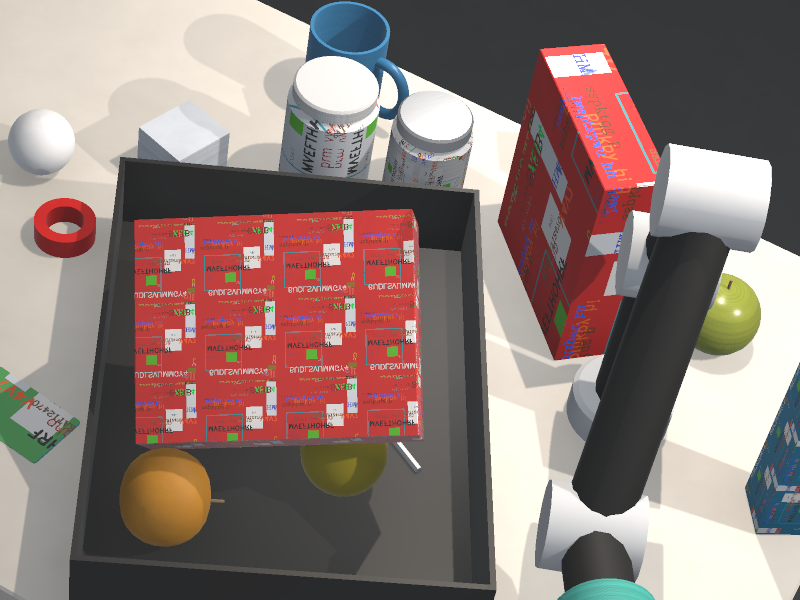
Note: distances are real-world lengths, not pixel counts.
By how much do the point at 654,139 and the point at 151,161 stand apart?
1.448 meters

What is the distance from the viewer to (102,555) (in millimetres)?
1489

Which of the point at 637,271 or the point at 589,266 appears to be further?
the point at 589,266

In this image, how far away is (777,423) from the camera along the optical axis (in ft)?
5.066

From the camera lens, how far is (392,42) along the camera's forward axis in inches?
120.15

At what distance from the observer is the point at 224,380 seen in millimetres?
1452

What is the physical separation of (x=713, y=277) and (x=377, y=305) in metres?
0.243

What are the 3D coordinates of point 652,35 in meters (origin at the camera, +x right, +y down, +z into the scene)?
(0.394, -0.412, 3.145)

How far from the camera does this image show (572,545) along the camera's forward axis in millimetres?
1403

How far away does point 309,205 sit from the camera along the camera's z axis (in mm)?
1702

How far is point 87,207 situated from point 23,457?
0.254 meters

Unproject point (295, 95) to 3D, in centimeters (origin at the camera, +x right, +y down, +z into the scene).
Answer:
(-8.7, -17.0, 167.7)

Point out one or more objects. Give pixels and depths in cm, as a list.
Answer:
- block (184, 137): 172.9 cm
- ball (41, 141): 170.1 cm

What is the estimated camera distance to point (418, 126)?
1704 mm

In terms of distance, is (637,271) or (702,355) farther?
(702,355)

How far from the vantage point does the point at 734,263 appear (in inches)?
70.25

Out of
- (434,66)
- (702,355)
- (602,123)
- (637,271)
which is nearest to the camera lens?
(637,271)

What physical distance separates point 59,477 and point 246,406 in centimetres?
18.2
